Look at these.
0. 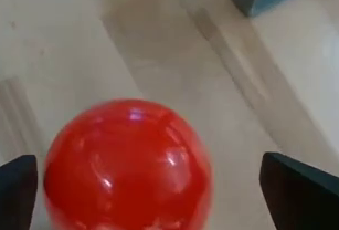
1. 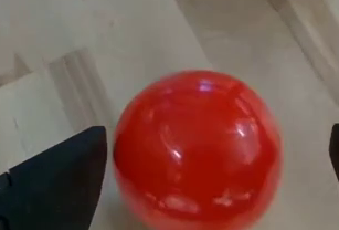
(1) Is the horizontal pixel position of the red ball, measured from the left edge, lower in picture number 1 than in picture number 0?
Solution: no
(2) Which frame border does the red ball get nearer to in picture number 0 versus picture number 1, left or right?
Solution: left
